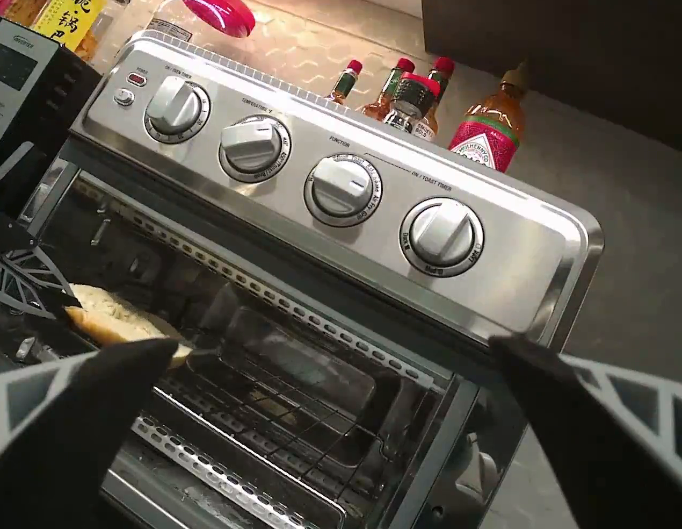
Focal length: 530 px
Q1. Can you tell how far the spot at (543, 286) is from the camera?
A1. 305 millimetres.

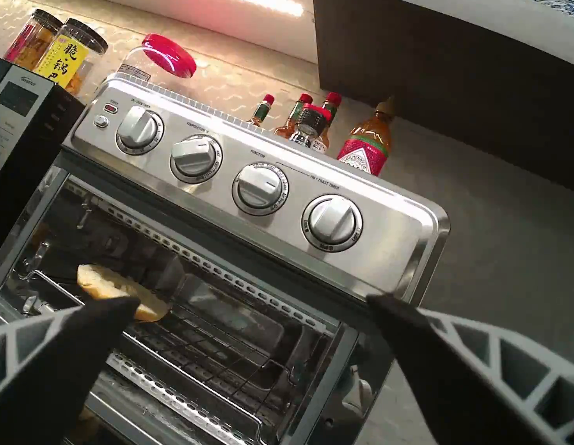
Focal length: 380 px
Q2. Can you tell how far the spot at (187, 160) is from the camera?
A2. 345 millimetres.

